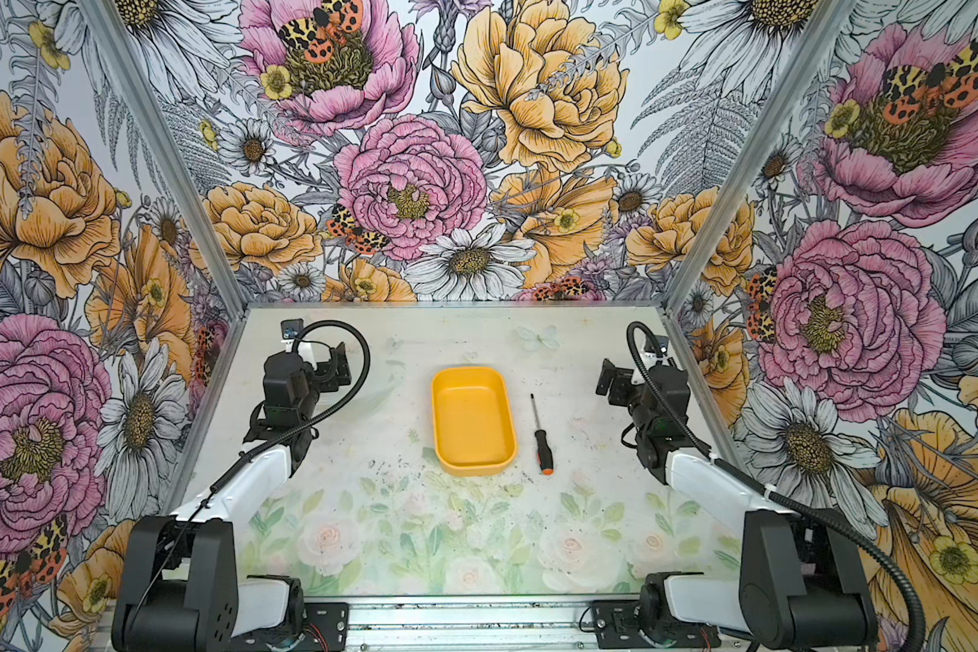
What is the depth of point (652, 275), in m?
1.223
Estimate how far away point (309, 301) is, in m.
1.279
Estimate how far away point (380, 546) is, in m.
0.839
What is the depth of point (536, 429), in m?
0.987
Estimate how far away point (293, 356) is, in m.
0.688
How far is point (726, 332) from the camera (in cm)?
105.8
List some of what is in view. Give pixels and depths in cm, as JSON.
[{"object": "black orange-tipped screwdriver", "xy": [546, 461], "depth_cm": 92.4}, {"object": "yellow plastic bin", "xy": [474, 433], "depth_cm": 97.8}]
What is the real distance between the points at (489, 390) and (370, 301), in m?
0.446
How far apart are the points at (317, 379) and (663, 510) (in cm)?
70.1
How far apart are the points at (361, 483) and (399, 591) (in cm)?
21.5
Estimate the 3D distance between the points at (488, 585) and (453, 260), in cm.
74.1
